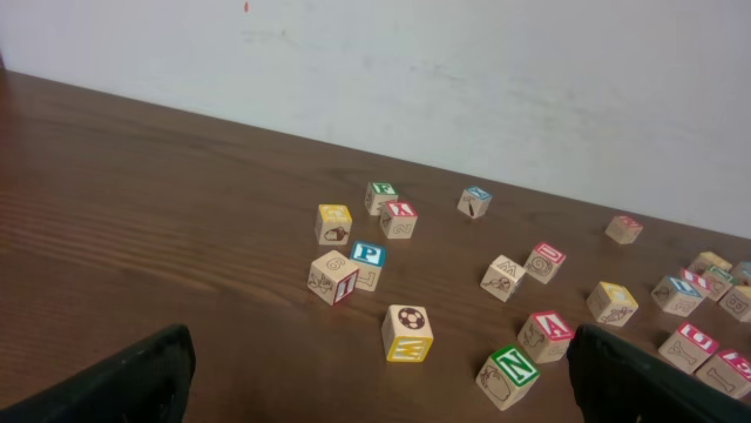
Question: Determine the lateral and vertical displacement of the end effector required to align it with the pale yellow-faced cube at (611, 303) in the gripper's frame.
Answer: Right 23.0 centimeters, down 17.3 centimeters.

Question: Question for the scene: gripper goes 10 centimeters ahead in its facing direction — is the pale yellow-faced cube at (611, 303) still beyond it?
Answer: Yes.

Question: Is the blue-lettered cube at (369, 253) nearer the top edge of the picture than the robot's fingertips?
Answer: Yes.

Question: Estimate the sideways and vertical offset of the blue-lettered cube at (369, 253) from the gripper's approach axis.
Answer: Left 0.8 centimeters, down 11.3 centimeters.

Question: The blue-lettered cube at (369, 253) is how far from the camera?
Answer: 34.4 centimeters.

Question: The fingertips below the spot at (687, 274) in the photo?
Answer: Yes.

